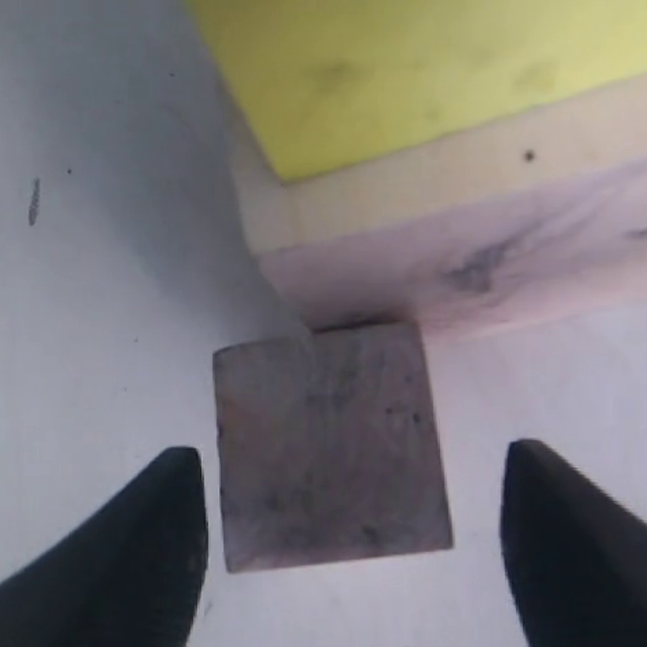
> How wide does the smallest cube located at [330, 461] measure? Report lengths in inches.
Roughly 1.5 in.
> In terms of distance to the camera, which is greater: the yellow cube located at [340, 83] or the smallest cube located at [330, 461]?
The smallest cube.
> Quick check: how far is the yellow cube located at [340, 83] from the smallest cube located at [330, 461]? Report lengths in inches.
Roughly 2.7 in.
